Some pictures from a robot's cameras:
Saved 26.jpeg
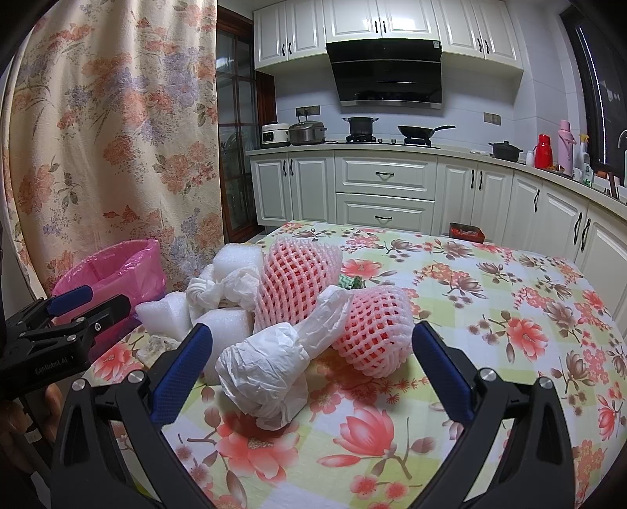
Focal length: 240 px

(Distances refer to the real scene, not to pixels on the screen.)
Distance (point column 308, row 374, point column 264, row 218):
203cm
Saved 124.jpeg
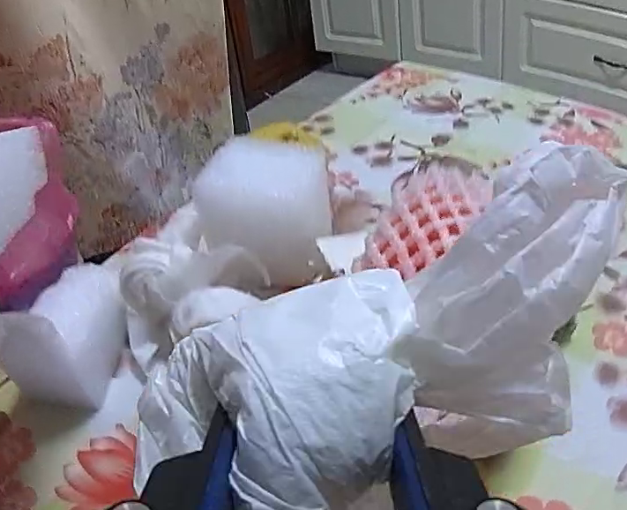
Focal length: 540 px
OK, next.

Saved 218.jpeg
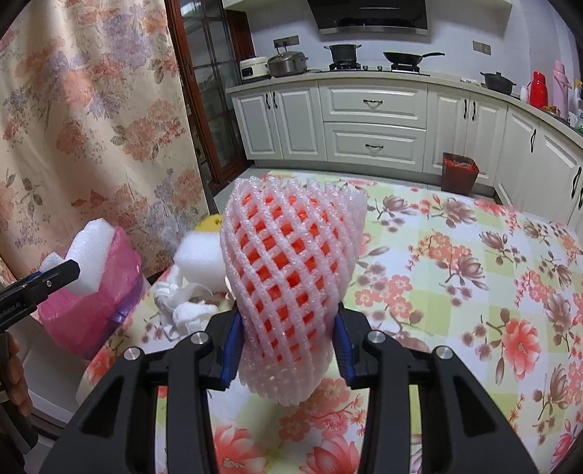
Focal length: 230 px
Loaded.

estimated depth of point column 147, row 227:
50cm
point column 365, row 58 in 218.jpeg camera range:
143cm
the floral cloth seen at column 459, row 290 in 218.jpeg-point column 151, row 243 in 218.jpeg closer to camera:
The floral cloth seen at column 459, row 290 in 218.jpeg
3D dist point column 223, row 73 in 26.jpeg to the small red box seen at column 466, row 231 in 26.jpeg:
237cm
